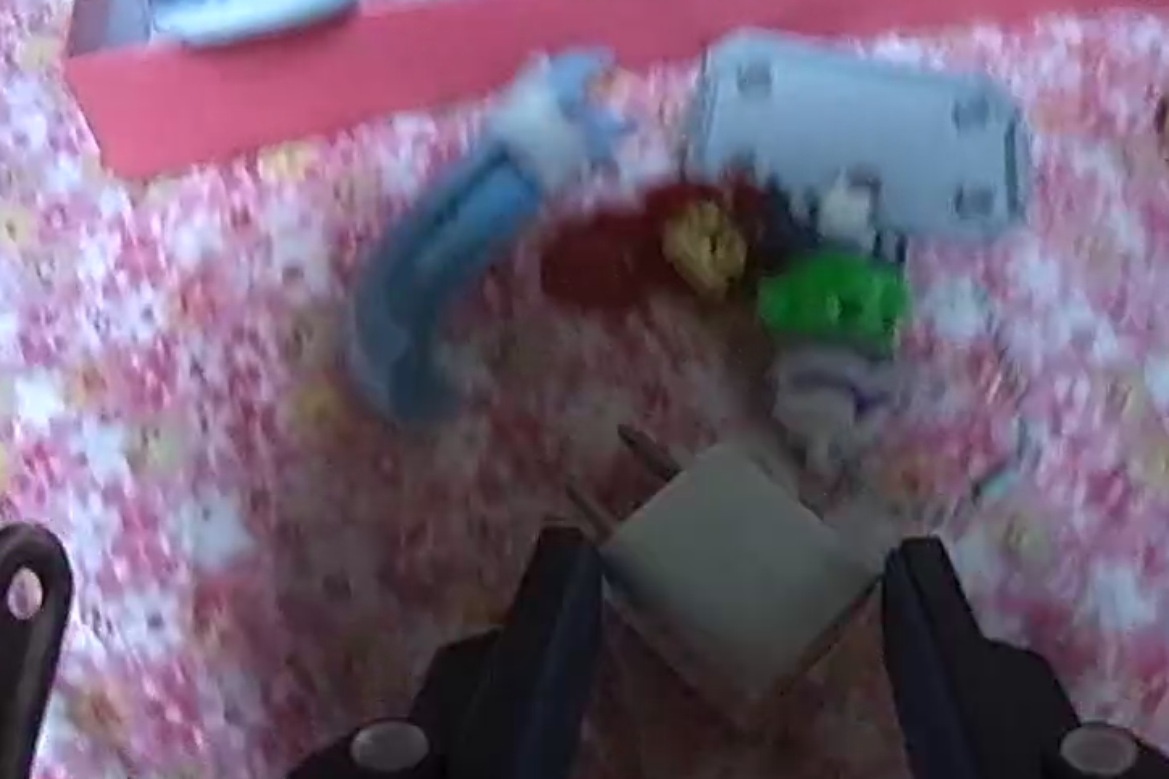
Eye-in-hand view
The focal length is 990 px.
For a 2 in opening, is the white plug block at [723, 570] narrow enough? yes
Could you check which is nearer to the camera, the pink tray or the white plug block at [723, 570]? the white plug block
